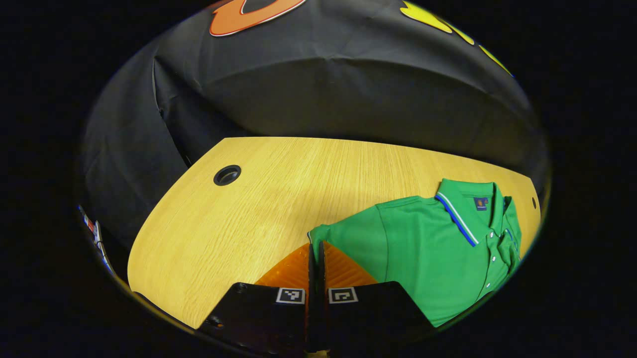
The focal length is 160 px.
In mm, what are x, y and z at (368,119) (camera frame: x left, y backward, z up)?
(-91, -255, 127)

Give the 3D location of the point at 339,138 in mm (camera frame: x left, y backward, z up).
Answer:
(-43, -306, 97)

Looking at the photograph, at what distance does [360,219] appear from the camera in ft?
0.542

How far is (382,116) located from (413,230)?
216 millimetres

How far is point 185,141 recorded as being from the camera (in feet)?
1.354

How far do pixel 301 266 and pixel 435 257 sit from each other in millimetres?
142

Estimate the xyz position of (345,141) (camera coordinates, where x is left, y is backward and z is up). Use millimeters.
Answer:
(-51, -279, 82)

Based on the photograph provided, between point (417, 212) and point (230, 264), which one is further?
point (417, 212)

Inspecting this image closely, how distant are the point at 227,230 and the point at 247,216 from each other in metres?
0.032

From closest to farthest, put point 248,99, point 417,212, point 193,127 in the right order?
point 417,212
point 248,99
point 193,127

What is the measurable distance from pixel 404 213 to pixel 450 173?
0.152 m

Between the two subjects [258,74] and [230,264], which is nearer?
[230,264]

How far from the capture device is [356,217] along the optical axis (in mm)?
168

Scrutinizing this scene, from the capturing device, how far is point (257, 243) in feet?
0.465

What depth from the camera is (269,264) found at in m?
0.124

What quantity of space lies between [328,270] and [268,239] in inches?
3.02

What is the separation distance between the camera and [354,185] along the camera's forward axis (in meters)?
0.197

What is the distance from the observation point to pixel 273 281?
7.8 cm

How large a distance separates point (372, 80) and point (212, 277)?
36.9 cm

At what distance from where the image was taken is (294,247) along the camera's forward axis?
13.8 centimetres

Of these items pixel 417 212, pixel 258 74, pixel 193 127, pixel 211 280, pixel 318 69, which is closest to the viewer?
pixel 211 280

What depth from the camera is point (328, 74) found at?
0.209 m

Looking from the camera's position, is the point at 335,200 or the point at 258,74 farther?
the point at 258,74
